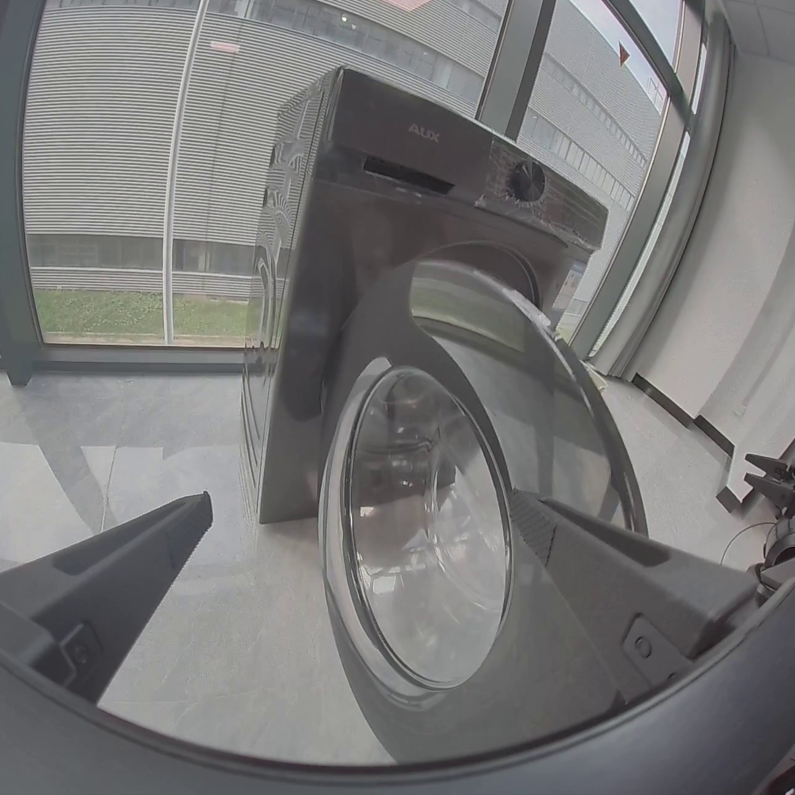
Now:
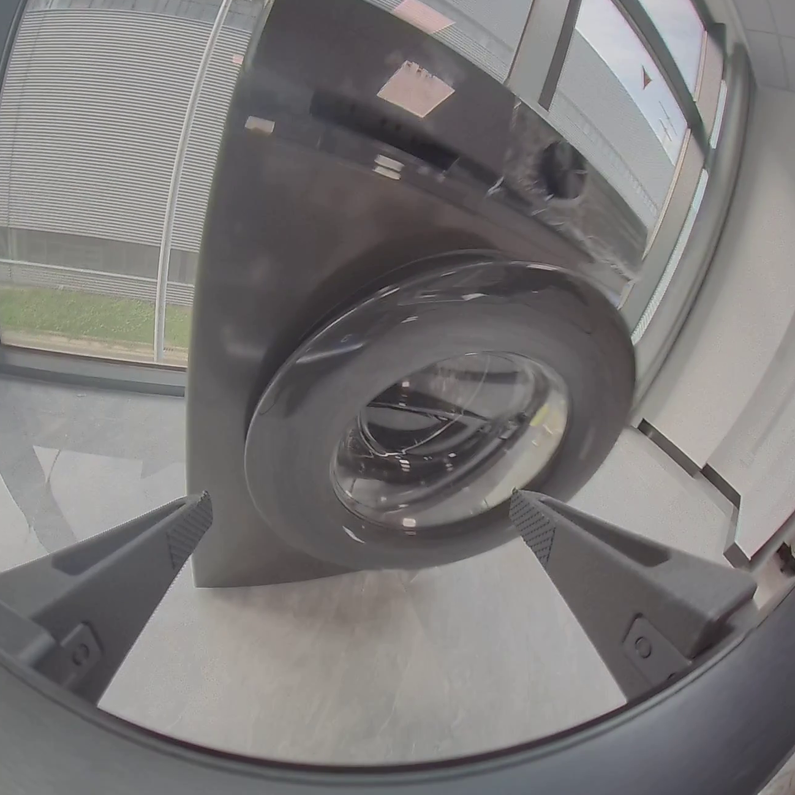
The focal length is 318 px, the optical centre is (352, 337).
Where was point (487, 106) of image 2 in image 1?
[469, 145]
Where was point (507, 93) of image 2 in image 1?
[483, 131]
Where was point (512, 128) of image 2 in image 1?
[489, 158]
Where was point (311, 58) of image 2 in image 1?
[361, 133]
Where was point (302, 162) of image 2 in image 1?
[356, 199]
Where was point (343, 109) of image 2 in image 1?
[381, 164]
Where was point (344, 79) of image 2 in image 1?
[381, 145]
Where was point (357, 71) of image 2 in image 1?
[389, 138]
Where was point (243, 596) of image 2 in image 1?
[298, 531]
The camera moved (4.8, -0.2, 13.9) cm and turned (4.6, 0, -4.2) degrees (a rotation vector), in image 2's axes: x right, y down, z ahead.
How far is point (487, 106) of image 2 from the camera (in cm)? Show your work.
In image 1: (469, 145)
Lens distortion: too large to triangulate
Depth: about 21.2 cm
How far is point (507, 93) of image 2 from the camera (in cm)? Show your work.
In image 1: (483, 131)
Lens distortion: too large to triangulate
Depth: about 21.4 cm
